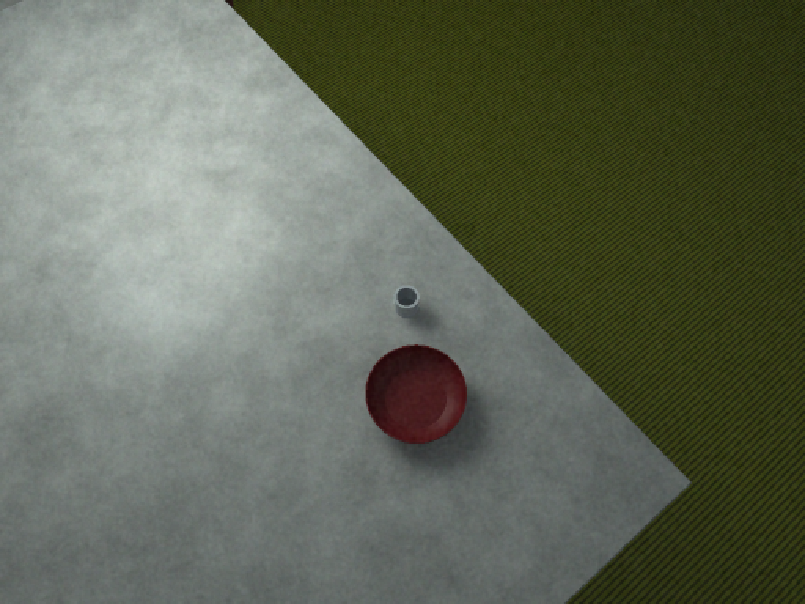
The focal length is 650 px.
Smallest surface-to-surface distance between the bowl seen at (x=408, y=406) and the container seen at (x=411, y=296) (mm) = 54
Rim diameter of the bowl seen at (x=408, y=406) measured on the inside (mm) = 128
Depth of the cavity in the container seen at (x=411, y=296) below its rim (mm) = 31
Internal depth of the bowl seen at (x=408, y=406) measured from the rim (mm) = 28
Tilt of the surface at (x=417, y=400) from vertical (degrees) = 90
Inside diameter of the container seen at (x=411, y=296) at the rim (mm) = 28
